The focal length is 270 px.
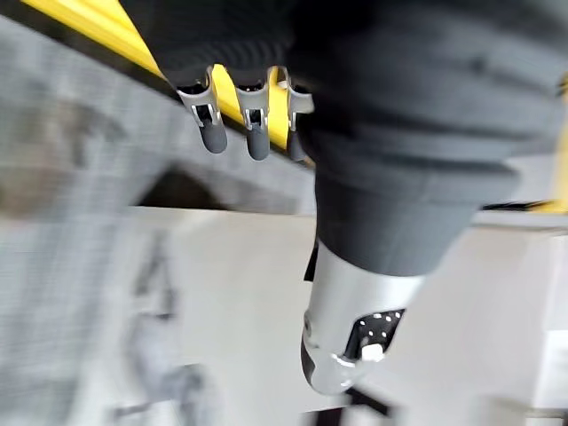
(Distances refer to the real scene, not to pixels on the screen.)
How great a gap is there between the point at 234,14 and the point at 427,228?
0.068 m

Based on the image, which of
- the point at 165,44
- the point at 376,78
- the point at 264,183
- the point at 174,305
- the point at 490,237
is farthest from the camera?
the point at 264,183

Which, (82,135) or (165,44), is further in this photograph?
(82,135)

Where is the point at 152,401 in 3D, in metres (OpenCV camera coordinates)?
(-0.193, 0.250, 0.366)

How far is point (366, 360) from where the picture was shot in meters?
0.098

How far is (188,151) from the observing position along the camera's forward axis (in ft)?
2.187

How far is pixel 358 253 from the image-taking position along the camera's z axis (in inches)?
2.93

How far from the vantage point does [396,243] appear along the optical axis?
0.069 meters

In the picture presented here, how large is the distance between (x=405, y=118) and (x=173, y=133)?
690 mm

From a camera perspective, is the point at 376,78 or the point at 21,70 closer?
the point at 376,78

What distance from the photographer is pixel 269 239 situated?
286mm

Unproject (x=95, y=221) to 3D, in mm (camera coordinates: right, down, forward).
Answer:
(-389, 3, 528)

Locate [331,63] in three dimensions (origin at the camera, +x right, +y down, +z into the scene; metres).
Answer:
(0.008, -0.031, 0.053)

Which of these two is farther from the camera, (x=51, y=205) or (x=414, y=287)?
(x=51, y=205)

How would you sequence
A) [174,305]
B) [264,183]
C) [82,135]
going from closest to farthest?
[174,305], [82,135], [264,183]

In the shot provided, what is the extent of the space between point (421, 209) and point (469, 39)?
0.033 m

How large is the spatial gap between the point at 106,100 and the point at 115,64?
0.272 ft

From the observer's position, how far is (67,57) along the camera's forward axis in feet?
1.655

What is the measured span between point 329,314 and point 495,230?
0.129 metres

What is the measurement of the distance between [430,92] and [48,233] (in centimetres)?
63.3

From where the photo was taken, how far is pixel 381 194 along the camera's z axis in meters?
0.062

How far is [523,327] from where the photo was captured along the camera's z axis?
5.63 inches

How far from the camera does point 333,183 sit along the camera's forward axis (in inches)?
2.67
